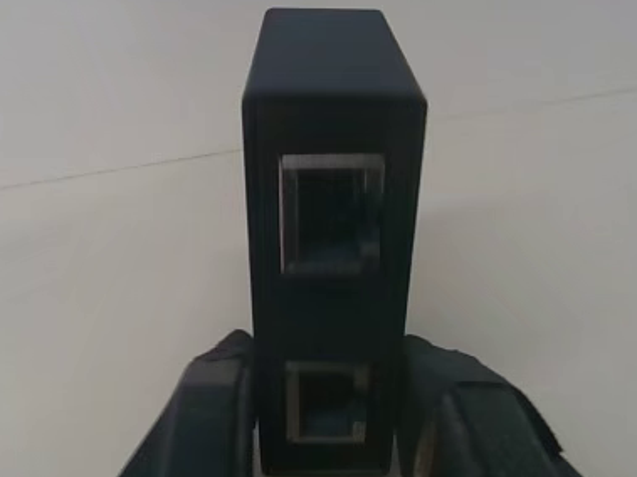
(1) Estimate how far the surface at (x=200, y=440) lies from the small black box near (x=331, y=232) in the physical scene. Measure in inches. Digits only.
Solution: 1.2
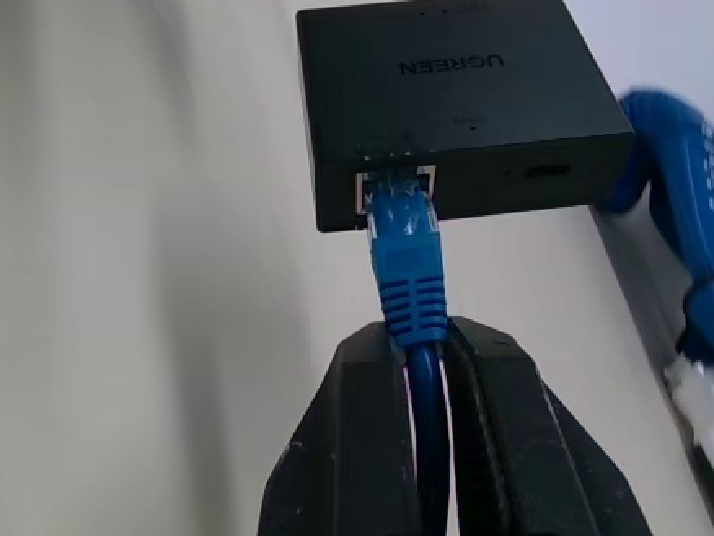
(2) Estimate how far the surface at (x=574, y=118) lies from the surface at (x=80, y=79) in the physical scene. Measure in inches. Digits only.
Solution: 6.2
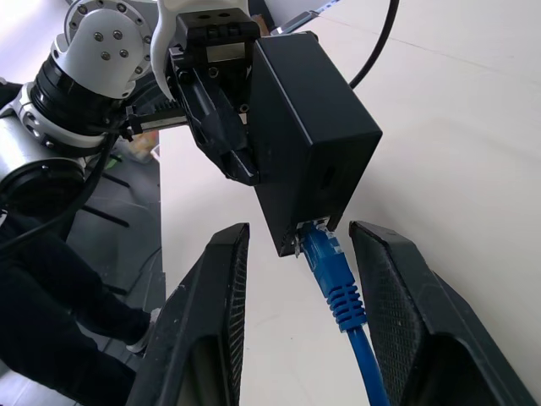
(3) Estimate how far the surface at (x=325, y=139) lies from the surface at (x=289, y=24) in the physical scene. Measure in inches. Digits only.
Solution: 27.7
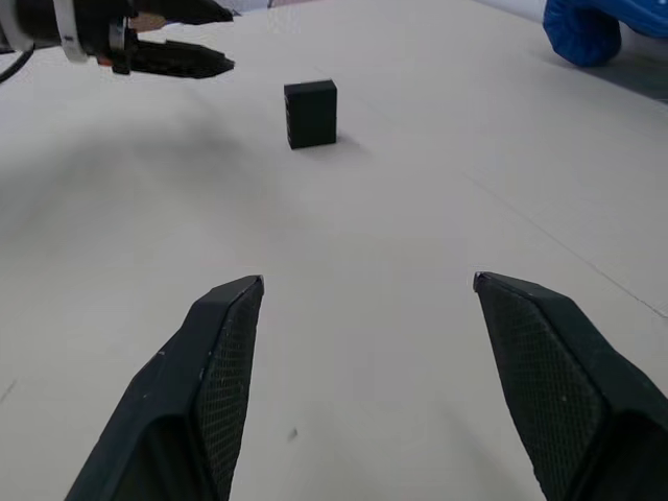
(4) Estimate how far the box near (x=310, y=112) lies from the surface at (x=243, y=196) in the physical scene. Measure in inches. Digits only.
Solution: 3.8
